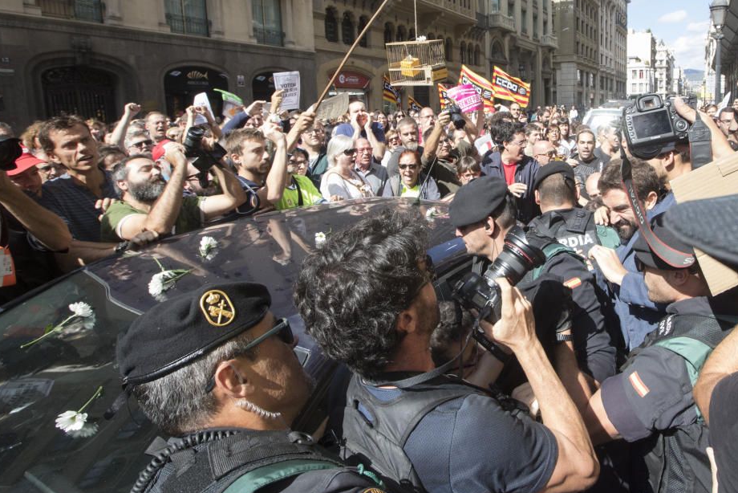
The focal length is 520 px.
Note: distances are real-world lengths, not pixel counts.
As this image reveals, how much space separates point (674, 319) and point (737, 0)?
2267 centimetres

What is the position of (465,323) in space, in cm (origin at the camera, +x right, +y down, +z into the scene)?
(36, 28, 191)

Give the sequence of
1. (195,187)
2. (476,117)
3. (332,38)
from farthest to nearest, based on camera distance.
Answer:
(332,38) → (476,117) → (195,187)

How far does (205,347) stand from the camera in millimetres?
1347

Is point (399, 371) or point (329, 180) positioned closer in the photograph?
point (399, 371)

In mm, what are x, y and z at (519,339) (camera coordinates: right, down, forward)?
(456, 281, 1566)

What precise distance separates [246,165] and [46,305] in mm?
2328

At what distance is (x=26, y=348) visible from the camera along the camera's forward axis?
6.17 feet

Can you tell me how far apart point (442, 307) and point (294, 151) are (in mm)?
4613

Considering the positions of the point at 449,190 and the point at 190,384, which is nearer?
the point at 190,384

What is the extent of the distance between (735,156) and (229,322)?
1361 mm

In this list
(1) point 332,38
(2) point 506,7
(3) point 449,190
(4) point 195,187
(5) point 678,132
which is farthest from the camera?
(2) point 506,7

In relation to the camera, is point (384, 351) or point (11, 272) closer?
point (384, 351)

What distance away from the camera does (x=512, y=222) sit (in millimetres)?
2517

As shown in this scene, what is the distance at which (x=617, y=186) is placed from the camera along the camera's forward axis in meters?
3.23

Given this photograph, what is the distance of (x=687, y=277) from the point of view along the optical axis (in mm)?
1924

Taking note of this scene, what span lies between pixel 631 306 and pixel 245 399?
6.77 ft

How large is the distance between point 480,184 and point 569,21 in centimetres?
5860

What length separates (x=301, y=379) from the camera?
156 centimetres

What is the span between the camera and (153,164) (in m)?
3.56

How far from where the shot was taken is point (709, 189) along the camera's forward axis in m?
1.33

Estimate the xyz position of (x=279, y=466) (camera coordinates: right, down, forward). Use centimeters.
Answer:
(-19, 46, 109)

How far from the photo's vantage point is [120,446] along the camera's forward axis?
1.52 m
